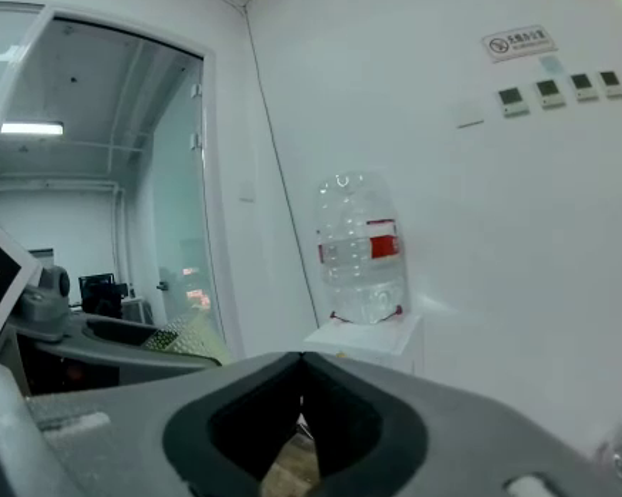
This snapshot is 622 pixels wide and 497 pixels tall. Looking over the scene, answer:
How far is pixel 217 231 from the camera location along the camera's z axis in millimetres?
953

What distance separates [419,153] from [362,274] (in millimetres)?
468

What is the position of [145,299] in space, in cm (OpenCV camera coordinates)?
(-257.7, 82.3, 281.0)

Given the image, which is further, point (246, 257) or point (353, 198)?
point (246, 257)

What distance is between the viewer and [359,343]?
55.1cm

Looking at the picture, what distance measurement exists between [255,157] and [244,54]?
0.84 metres

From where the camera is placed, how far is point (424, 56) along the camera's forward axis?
22.94 inches

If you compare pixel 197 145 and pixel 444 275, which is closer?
pixel 444 275

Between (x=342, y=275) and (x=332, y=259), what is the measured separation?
5.4 cm

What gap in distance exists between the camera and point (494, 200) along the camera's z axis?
54.0 cm

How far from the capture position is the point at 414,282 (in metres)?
0.71

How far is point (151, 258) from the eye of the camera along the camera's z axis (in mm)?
2300

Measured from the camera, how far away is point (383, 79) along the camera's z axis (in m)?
0.69

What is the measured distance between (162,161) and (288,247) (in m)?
1.20

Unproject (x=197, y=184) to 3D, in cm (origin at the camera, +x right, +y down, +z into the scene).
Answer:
(-57.5, -32.3, 97.7)

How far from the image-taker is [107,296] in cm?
199.0

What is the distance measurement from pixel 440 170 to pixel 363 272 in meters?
0.43

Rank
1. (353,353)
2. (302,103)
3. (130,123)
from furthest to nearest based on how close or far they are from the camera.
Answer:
(130,123), (302,103), (353,353)

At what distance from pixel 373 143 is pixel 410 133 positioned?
0.14 m

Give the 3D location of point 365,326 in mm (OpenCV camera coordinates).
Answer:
(166, 240, 630)

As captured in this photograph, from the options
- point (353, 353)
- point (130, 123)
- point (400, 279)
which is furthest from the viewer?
point (130, 123)

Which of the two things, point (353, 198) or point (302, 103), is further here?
point (302, 103)

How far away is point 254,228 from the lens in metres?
1.10
